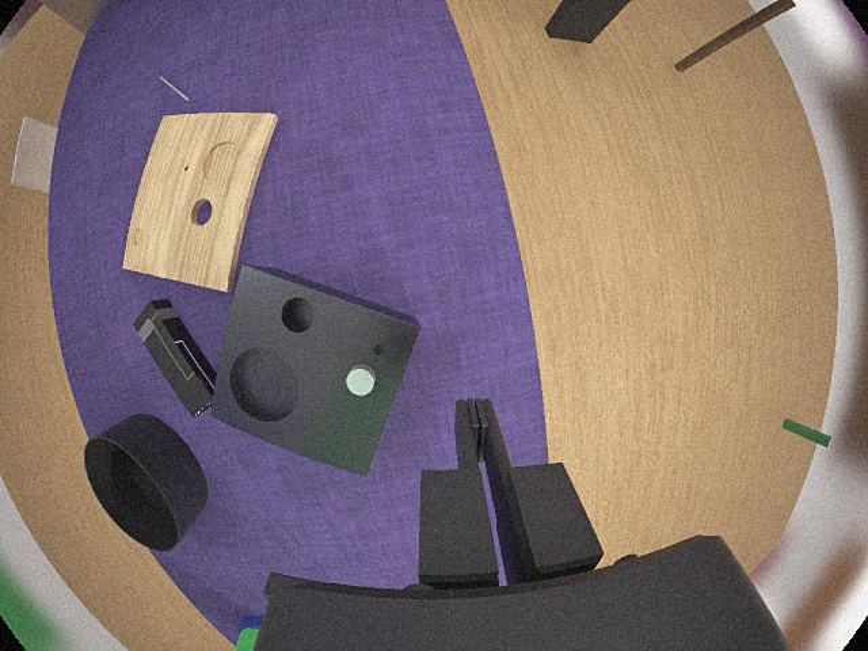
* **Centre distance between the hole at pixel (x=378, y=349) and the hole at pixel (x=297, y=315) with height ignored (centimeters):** 5.1
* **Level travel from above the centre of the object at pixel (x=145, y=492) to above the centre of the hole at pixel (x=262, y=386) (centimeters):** 20.5
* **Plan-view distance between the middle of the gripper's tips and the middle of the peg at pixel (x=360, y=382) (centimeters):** 4.8
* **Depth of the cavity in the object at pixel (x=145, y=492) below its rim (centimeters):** 5.9
